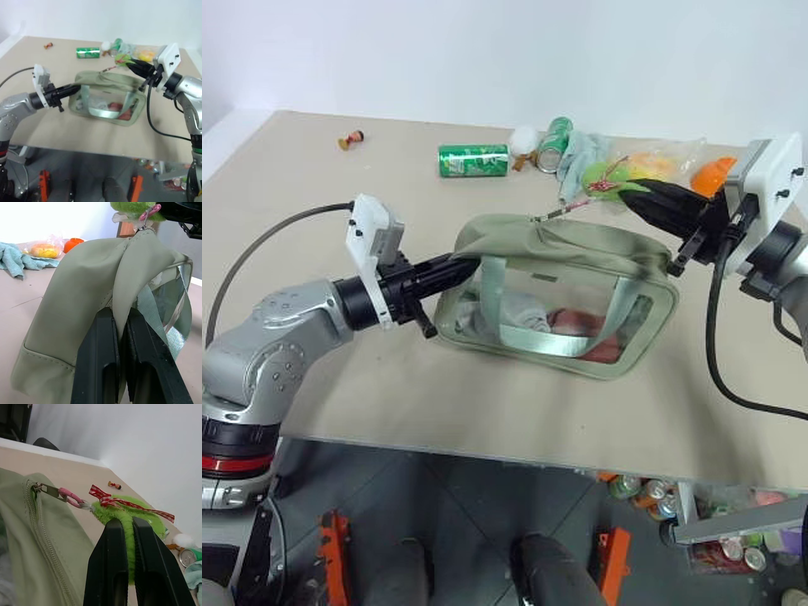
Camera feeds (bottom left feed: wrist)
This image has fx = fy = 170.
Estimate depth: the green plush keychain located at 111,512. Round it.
About 4 inches.

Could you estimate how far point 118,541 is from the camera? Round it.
I'd say 3 inches.

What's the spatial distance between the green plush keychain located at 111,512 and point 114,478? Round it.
I'd say 32 inches.

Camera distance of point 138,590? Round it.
Looks like 3 inches.

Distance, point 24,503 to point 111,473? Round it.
About 32 inches, straight-line.

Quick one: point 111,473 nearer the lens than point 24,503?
No.

